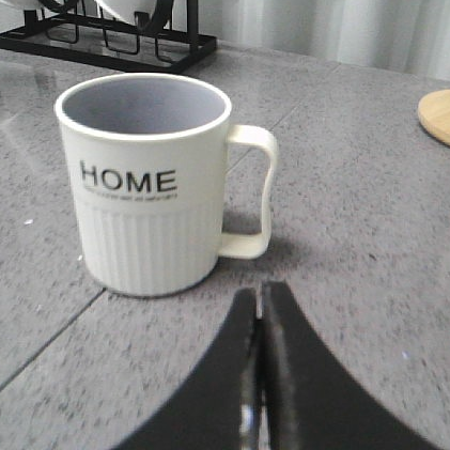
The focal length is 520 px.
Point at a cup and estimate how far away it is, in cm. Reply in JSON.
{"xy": [122, 172], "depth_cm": 22.8}
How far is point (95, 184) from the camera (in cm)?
23.6
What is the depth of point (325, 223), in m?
0.342
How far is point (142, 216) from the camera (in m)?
0.242
